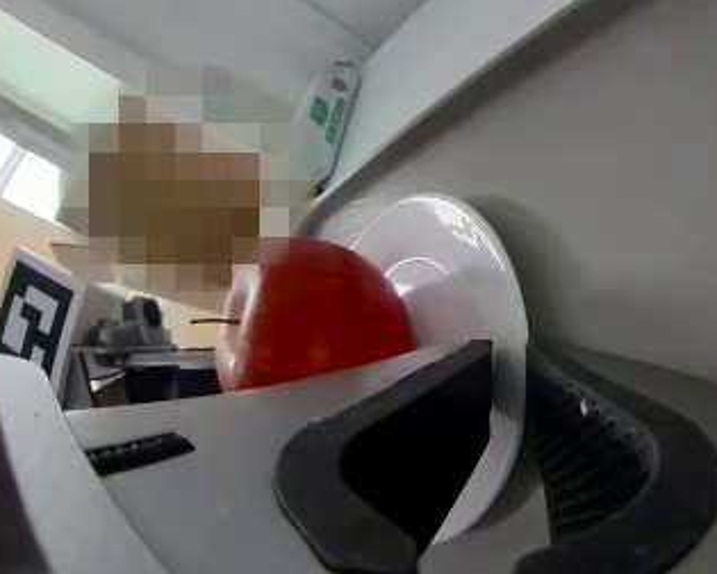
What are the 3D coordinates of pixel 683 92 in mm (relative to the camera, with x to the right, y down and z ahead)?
(100, -58, 63)

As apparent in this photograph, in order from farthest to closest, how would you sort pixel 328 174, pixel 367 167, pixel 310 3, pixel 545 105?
pixel 310 3 > pixel 328 174 > pixel 367 167 > pixel 545 105

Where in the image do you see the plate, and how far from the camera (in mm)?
(447, 260), 148 mm

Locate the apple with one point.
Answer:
[310,310]

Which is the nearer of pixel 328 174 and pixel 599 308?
pixel 599 308

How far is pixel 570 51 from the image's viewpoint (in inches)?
4.18

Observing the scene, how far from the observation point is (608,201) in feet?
0.293

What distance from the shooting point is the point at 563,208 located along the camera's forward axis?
0.348 feet

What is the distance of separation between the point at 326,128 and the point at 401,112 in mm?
138

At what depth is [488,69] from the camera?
13.6 cm

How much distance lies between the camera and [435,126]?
0.181 metres

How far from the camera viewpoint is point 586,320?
3.76 inches

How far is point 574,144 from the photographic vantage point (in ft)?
0.339

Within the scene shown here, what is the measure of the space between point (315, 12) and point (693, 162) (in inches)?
23.26

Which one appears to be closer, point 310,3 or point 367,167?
point 367,167

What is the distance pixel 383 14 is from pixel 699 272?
1.874ft

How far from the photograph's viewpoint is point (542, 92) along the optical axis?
119mm

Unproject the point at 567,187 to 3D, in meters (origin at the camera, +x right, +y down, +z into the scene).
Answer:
(0.074, -0.033, 0.105)

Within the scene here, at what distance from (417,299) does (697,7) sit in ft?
0.569
